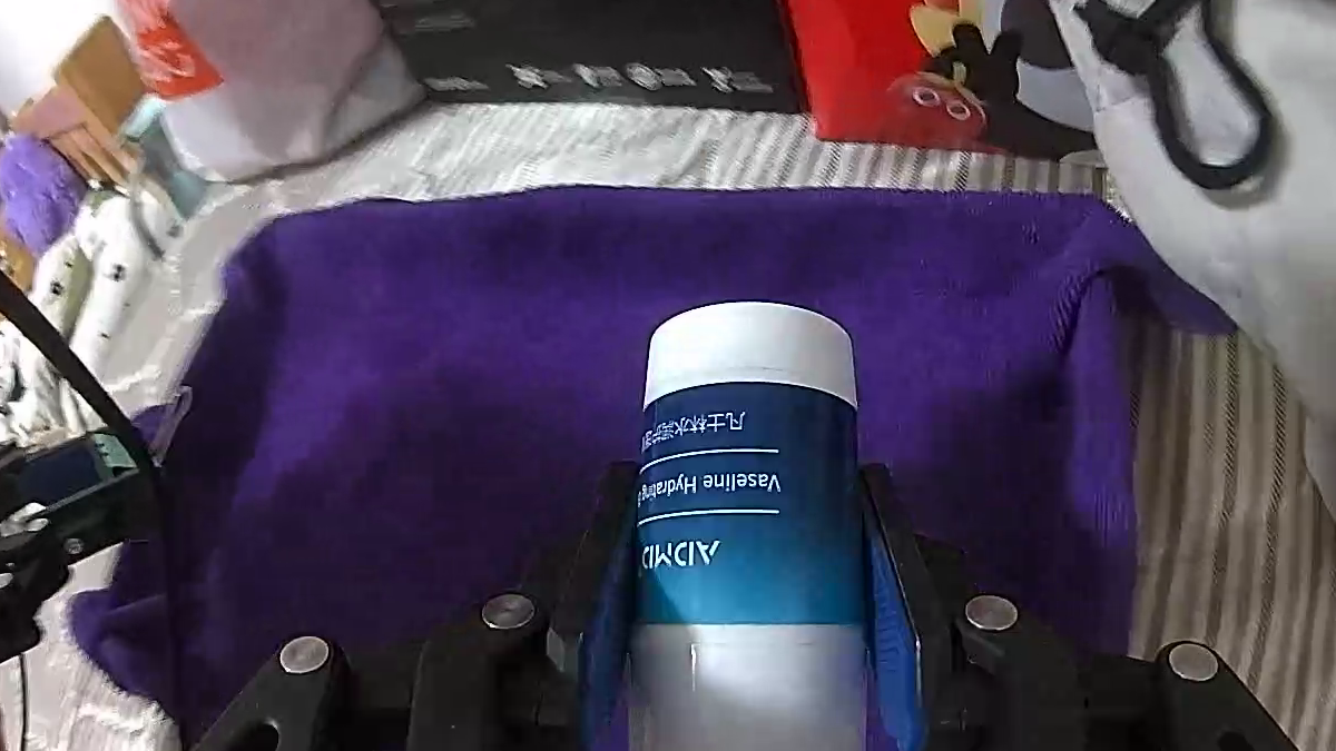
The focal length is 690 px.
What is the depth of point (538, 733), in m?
0.061
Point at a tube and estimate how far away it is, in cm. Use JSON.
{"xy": [748, 553], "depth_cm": 8.7}
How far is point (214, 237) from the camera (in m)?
0.339
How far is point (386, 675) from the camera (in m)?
0.065
